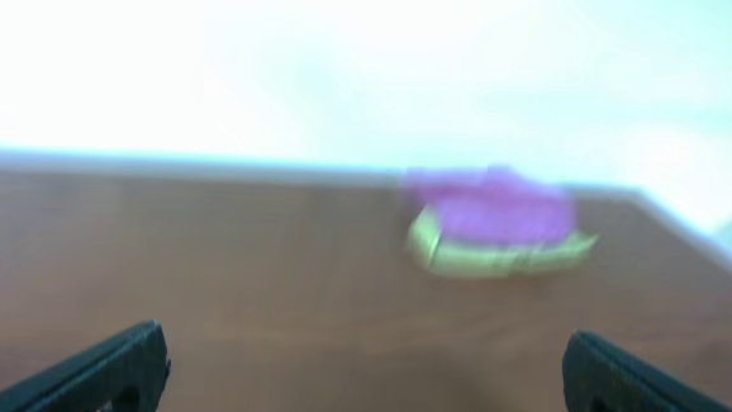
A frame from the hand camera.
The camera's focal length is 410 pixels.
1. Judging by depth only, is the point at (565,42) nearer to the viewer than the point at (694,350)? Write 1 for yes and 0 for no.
0
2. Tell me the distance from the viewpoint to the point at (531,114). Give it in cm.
About 64.0cm
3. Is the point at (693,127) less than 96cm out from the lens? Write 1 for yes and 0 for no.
1
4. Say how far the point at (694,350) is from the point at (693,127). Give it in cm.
About 42.9cm
